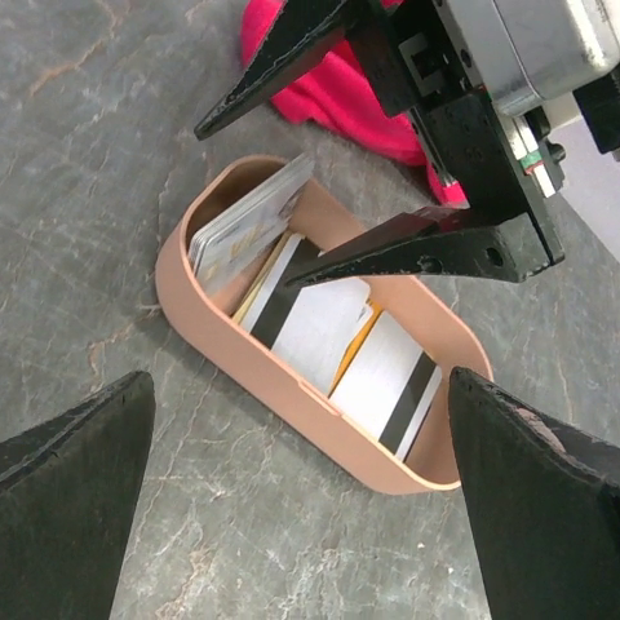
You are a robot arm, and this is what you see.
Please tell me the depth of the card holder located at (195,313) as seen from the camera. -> About 23.7 cm.
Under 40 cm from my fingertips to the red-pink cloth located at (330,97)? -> Yes.
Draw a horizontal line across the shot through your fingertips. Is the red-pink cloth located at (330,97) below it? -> No.
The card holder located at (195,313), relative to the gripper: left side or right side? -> Should be left.
